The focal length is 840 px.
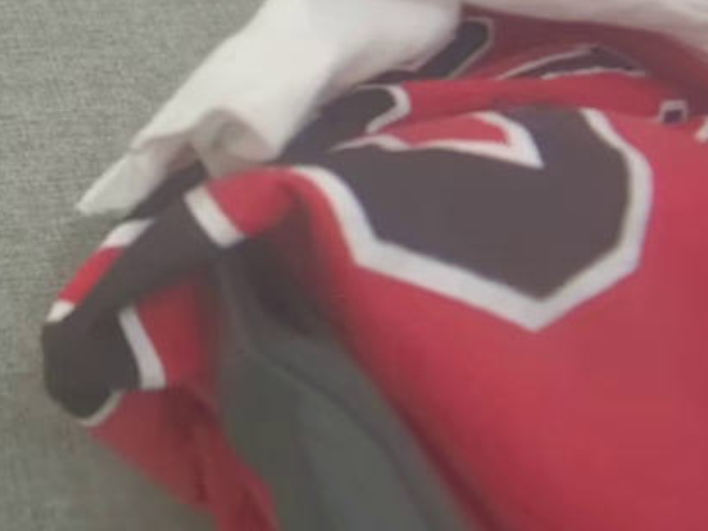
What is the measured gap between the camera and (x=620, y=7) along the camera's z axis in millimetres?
146

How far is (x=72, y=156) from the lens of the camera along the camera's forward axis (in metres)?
0.18

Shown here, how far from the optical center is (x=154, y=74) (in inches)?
8.13

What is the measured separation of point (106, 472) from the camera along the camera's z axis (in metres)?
0.14

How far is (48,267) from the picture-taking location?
16.1 centimetres

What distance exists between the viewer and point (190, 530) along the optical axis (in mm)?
145

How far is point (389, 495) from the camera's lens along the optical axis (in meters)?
0.07
